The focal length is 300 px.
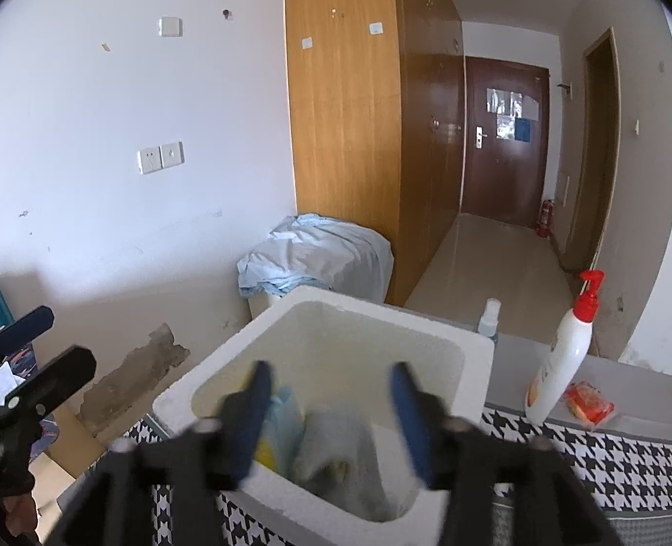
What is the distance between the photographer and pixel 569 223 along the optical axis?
212.5 centimetres

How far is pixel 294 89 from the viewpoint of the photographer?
1302mm

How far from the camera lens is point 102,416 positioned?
2.548ft

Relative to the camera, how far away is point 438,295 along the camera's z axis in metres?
1.889

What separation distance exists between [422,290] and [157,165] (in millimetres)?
1698

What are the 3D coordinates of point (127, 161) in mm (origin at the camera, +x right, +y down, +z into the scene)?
(-684, -383, 758)

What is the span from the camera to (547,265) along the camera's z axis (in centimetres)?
225.3

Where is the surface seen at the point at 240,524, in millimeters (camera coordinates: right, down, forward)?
(-92, 240, 198)

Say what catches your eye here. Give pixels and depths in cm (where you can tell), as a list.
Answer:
- white foam box [467, 350]: 19.2 cm
- white pump bottle [564, 359]: 23.5 cm
- grey sock [345, 452]
- small spray bottle [488, 318]: 30.3 cm
- orange packet [590, 403]

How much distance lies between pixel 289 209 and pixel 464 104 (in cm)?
273.6

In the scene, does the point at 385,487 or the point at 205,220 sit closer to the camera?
the point at 385,487

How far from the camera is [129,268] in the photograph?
0.855 metres

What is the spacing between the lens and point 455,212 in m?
3.156

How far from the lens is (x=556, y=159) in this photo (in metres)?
2.587

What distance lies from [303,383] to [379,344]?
0.084 m

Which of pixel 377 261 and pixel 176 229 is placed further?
pixel 377 261

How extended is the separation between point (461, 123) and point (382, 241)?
2.386 m

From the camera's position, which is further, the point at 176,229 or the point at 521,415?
the point at 176,229
